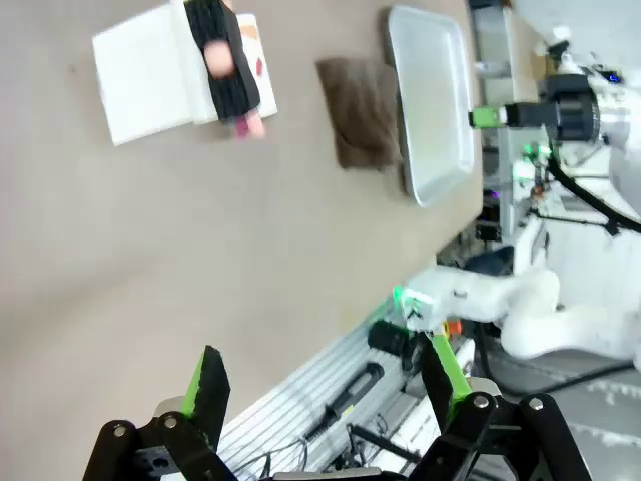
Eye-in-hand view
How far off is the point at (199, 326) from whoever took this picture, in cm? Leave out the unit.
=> 36.5
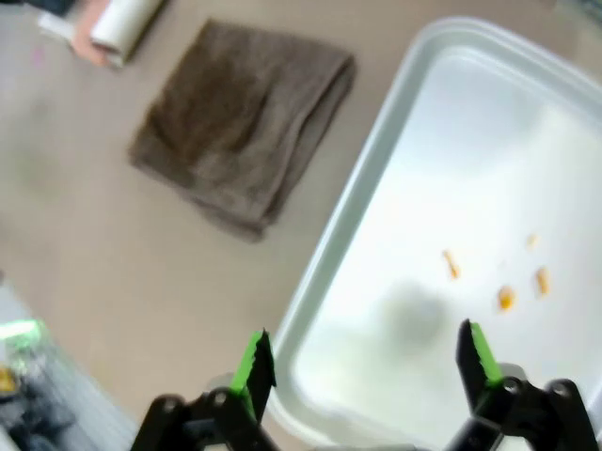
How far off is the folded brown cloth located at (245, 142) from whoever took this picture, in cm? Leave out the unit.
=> 26.1
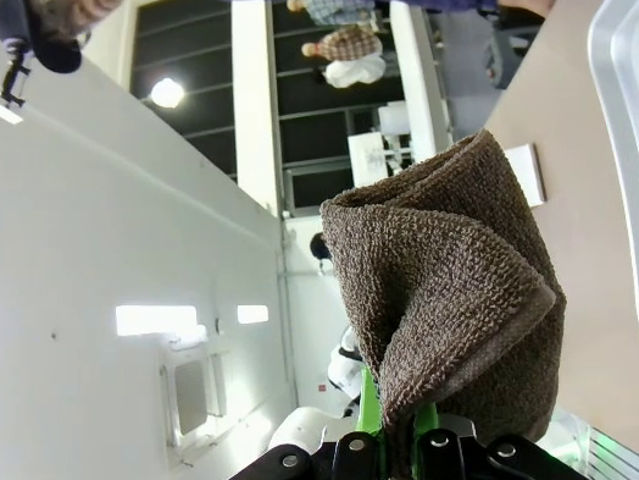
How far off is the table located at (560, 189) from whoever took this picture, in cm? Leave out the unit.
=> 61.3
